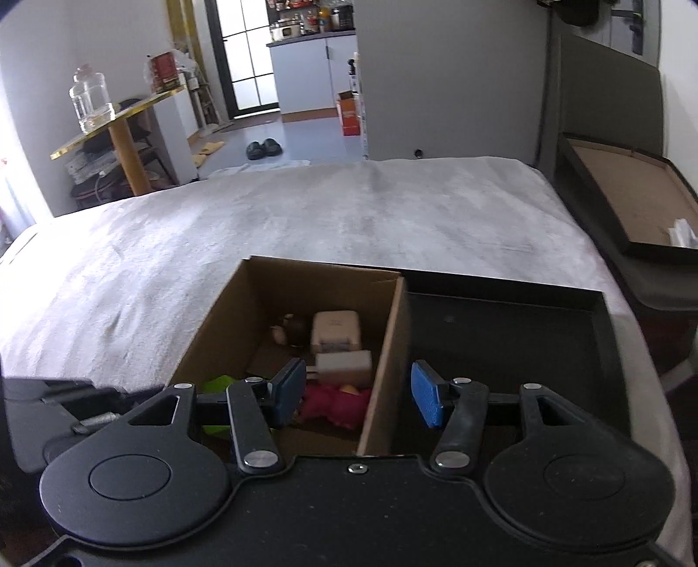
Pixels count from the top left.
Which is the closer of the two, the spot at pixel (455, 447) or the spot at pixel (455, 293)?
Answer: spot at pixel (455, 447)
Which is the closer of the two, the black tray @ (524, 332) or the spot at pixel (97, 394)?
Answer: spot at pixel (97, 394)
Which is the closer of the two, the spot at pixel (471, 228) or the spot at pixel (518, 466)?
Answer: spot at pixel (518, 466)
Which is the closer of the two, the spot at pixel (236, 125) or the spot at pixel (102, 155)?
Answer: spot at pixel (102, 155)
Based on this photo, what's the distance between the black tray @ (524, 332) and the spot at pixel (236, 125), in m? Digits only.
Answer: 3.057
